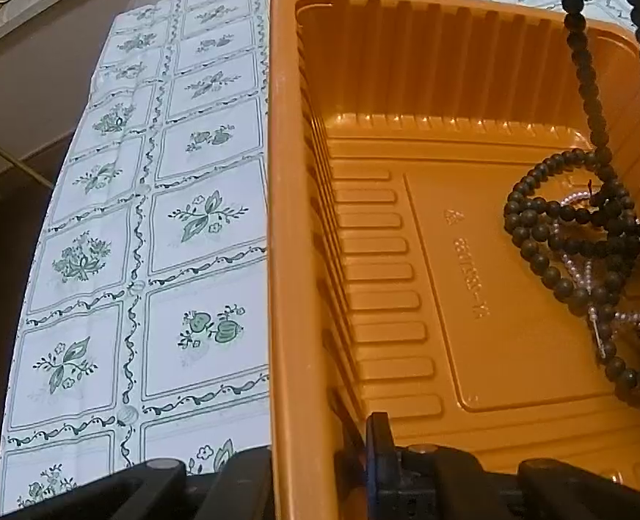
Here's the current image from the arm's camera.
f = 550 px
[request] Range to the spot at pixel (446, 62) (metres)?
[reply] 0.27 meters.
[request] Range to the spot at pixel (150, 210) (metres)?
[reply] 0.37 meters.
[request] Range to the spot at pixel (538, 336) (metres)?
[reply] 0.20 meters.
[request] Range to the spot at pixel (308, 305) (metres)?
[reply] 0.13 meters.
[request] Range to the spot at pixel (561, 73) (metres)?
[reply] 0.27 meters.
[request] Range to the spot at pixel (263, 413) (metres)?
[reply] 0.25 meters.
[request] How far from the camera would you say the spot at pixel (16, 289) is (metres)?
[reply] 1.26 meters.
